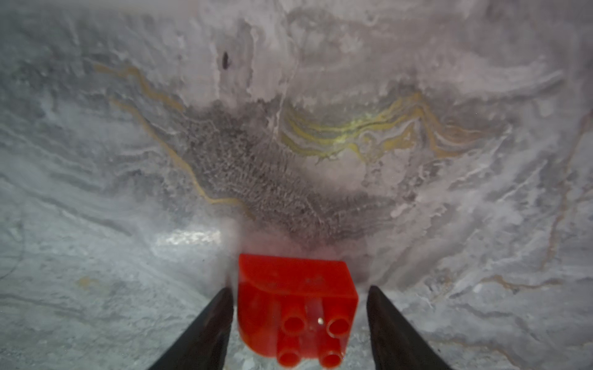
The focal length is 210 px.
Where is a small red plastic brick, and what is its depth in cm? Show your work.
Position in the image: (297, 301)
Edges: (237, 308), (353, 317)
Size in pixels = √((353 - 237)² + (317 - 308)²) = 116 px
Physical size ≈ 4.5 cm
Depth = focal length × physical size / size in pixels = 210 × 4.5 / 116 = 8.1 cm
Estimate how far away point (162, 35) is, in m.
0.065
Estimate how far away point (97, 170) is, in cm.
7.7
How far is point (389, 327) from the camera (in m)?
0.072
